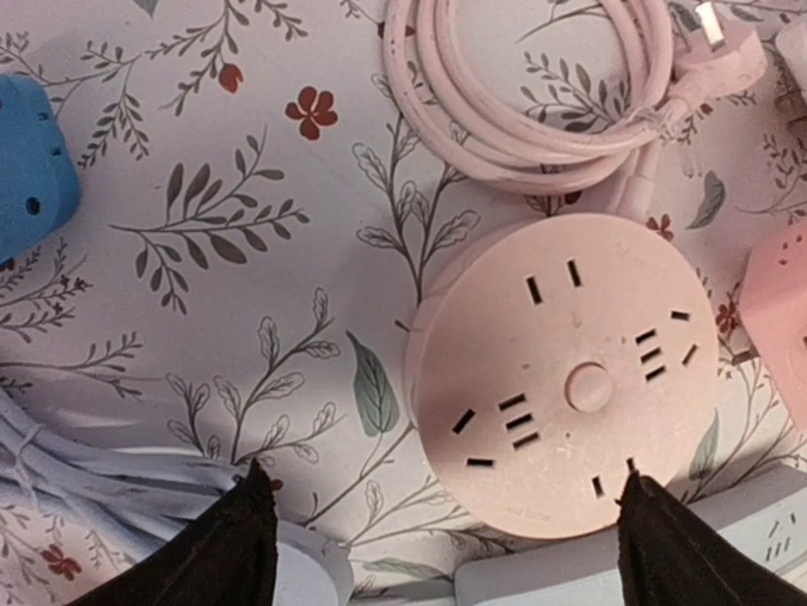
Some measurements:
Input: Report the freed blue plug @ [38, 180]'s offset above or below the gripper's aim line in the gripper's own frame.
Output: 6.3 centimetres up
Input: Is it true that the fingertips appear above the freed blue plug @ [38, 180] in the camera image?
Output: no
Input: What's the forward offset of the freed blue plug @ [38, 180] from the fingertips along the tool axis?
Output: 4.6 centimetres
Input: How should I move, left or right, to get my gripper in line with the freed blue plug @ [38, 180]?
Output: left
